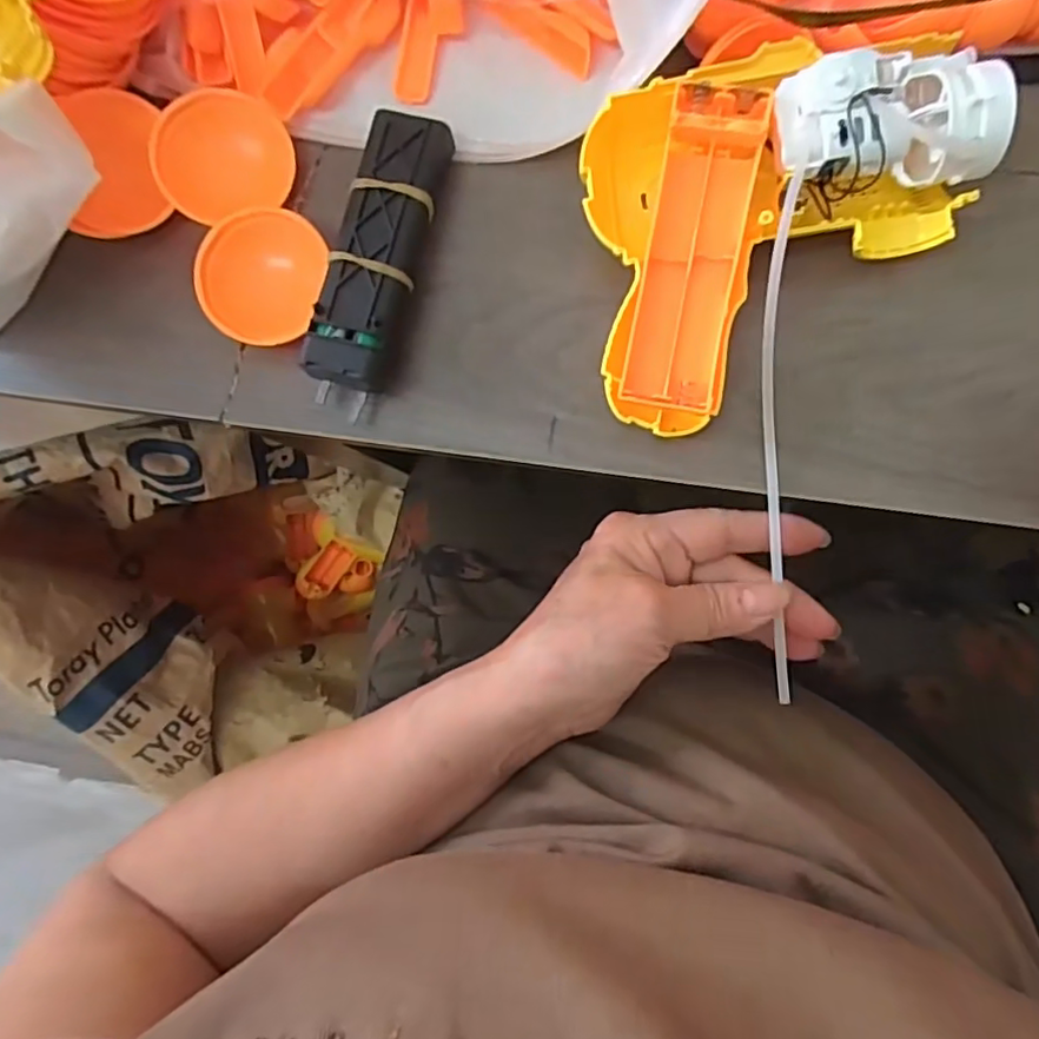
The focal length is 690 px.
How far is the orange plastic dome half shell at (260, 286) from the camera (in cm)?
28.1
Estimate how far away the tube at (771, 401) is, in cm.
25.4
